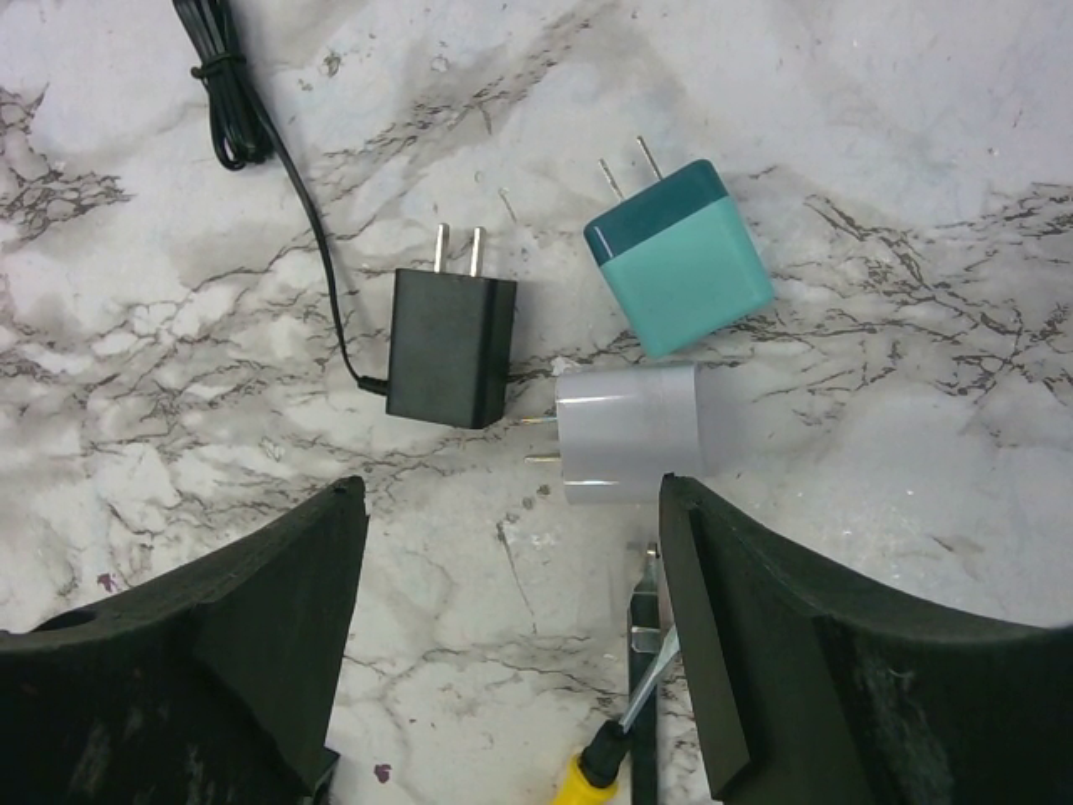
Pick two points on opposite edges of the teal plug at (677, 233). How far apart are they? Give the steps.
Physical size ≈ 4.0 cm
Endpoints: (603, 272), (733, 205)
Size in pixels = √((733 − 603)² + (272 − 205)²) = 146 px
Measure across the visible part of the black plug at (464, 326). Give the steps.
Physical size ≈ 3.8 cm
Endpoints: (393, 320), (509, 331)
Size in pixels = √((509 − 393)² + (331 − 320)²) = 117 px
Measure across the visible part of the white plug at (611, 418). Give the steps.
Physical size ≈ 4.0 cm
Endpoints: (607, 371), (620, 502)
Size in pixels = √((620 − 607)² + (502 − 371)²) = 132 px
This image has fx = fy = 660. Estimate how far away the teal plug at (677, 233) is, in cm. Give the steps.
Distance = focal length × physical size ÷ size in pixels = 660 × 4.0 ÷ 146 = 18.1 cm
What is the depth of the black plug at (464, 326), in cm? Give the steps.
Distance = focal length × physical size ÷ size in pixels = 660 × 3.8 ÷ 117 = 21.4 cm
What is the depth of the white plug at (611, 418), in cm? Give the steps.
Distance = focal length × physical size ÷ size in pixels = 660 × 4.0 ÷ 132 = 20.0 cm
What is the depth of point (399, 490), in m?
0.249
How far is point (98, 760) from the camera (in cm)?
6.1
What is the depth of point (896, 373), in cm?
19.8
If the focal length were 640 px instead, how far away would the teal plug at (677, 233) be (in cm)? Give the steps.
Distance = focal length × physical size ÷ size in pixels = 640 × 4.0 ÷ 146 = 17.5 cm
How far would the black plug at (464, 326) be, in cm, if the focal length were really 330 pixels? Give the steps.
Distance = focal length × physical size ÷ size in pixels = 330 × 3.8 ÷ 117 = 10.7 cm
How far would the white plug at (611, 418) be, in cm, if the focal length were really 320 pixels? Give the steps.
Distance = focal length × physical size ÷ size in pixels = 320 × 4.0 ÷ 132 = 9.7 cm
